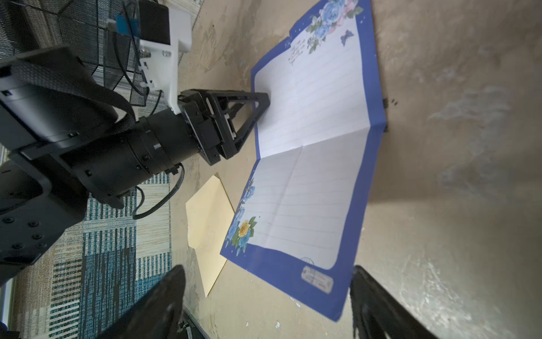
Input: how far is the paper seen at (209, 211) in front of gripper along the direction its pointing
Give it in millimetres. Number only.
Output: 264
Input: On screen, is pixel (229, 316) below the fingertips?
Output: yes
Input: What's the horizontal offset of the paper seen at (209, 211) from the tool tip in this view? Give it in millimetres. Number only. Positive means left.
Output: +127
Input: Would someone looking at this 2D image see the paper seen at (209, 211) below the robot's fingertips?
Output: no
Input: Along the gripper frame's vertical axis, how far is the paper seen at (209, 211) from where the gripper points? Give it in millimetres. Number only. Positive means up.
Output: -172
